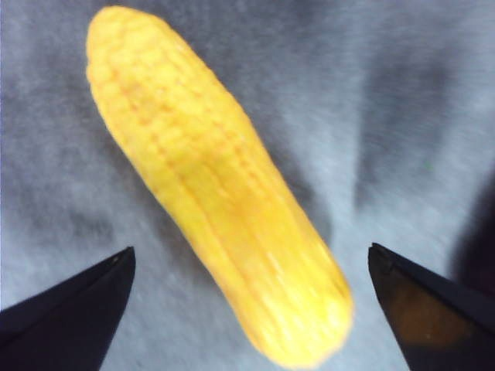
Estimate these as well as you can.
(1) What does the arm have to do, in the gripper's frame, to bring its fingertips to the yellow vegetable at (189,139), in inches?
Solution: 0.7 inches to the left; 1.9 inches up; 0.4 inches back.
